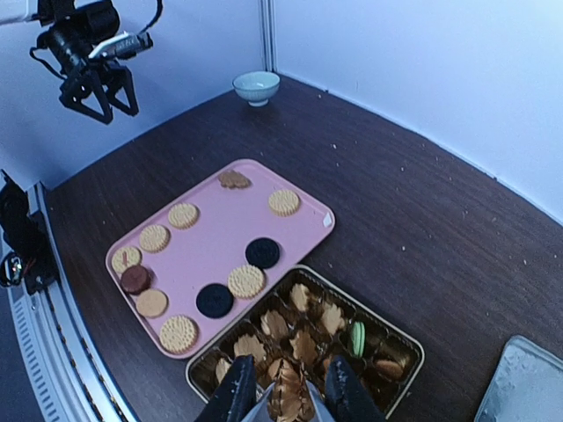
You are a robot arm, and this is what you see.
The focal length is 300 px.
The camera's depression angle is 49 deg.
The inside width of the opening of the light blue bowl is 9.8 centimetres.
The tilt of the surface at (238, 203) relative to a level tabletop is 0 deg.
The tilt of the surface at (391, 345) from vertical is 66 deg.
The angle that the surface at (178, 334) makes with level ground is 2 deg.
